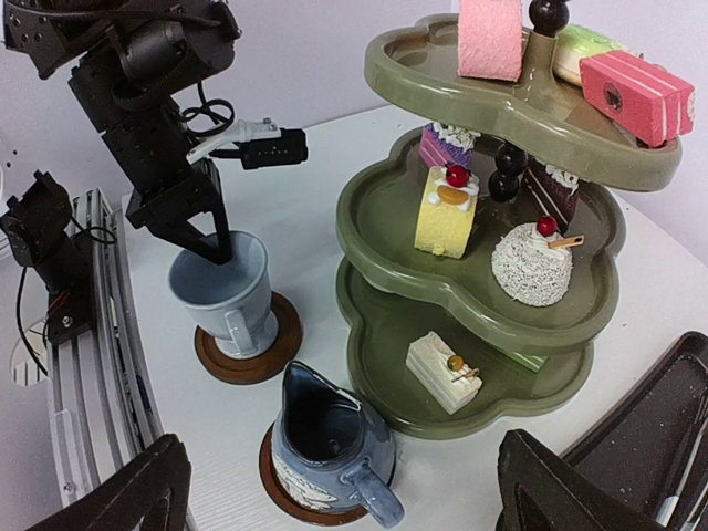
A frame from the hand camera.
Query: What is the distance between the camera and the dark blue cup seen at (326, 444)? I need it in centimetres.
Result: 28.7 cm
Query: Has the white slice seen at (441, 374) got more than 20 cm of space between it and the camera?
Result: yes
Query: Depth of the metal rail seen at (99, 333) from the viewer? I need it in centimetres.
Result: 36.6 cm
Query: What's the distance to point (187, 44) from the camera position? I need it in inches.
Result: 6.9 in
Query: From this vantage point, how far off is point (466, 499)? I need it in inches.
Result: 9.9 in
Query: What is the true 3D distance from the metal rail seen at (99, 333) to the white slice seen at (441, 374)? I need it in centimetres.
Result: 36.6 cm
